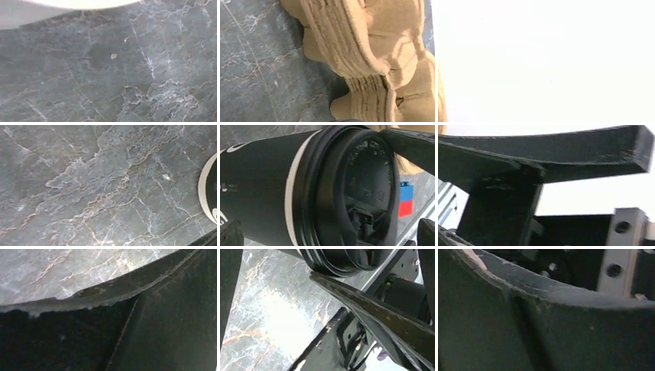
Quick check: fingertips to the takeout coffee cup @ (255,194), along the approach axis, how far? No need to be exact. about 3cm
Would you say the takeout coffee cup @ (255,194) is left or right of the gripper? left
